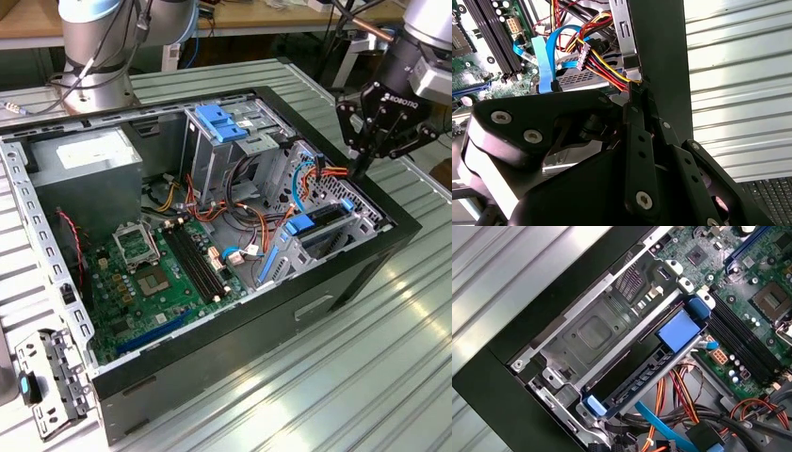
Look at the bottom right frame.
Measured side to side, is the small metal drive cage seen at 592,333 larger than 0.05 m? Answer: yep
So how long's the small metal drive cage seen at 592,333? Tell me briefly. Answer: Around 0.137 m, longest side.
Need depth of the disk seen at 646,380 from the camera. Tell me briefly. Answer: Estimated at 0.205 m.
From the camera, how far is the small metal drive cage seen at 592,333? Tell me briefly. Answer: About 0.351 m from the camera.
